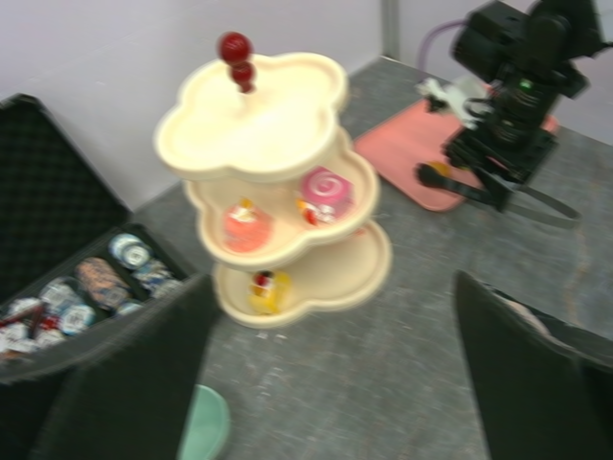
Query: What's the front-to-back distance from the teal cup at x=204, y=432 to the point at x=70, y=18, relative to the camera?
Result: approx. 11 cm
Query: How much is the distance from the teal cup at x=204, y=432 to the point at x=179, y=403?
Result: approx. 39 cm
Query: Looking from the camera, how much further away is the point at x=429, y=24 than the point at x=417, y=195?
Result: approx. 19 cm
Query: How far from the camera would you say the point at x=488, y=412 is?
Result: approx. 11 cm
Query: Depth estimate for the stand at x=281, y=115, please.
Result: approx. 42 cm
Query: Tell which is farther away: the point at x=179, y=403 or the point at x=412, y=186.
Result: the point at x=412, y=186
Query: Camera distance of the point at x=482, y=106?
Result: approx. 49 cm
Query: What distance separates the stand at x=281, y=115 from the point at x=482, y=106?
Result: approx. 25 cm
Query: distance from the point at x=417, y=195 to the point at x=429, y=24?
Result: approx. 42 cm
